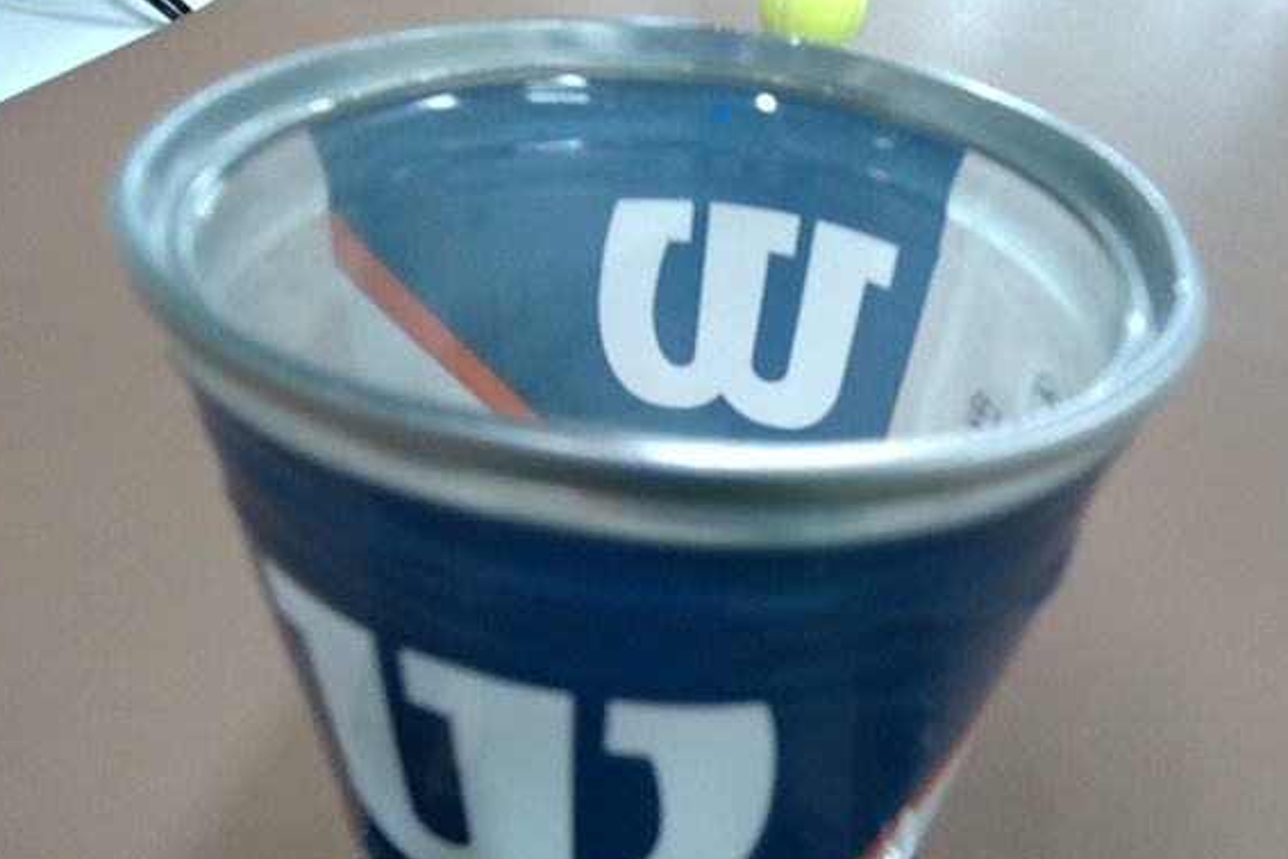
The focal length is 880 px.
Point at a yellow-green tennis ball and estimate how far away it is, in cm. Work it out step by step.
Position in the image: (828, 12)
Edge pixels: (762, 10), (864, 10)
Span in the image = 864 - 762 = 102 px
Physical span: about 5.6 cm
Distance = focal length * physical span / span in the image = 880 * 5.6 / 102 = 48.3 cm
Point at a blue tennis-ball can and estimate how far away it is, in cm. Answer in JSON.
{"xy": [666, 380], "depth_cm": 16.4}
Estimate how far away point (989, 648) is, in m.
0.152
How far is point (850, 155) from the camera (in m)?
0.145
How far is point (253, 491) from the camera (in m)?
0.078
